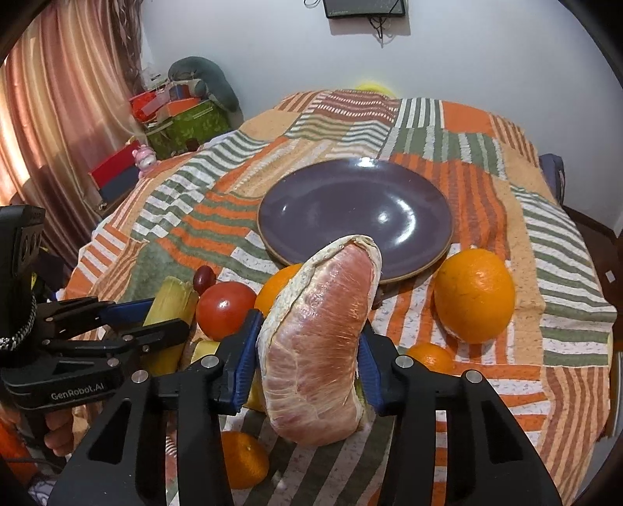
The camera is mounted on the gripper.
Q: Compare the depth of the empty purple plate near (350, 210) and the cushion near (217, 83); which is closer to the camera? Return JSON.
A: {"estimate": "empty purple plate"}
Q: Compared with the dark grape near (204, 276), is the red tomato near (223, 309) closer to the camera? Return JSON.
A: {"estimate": true}
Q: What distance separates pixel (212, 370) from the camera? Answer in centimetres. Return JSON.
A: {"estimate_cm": 7.1}
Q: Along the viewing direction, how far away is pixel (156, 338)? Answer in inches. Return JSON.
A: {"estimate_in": 4.9}
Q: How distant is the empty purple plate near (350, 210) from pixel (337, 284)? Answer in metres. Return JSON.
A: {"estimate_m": 0.161}
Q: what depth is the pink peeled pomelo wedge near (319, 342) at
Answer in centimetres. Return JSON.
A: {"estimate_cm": 8.9}
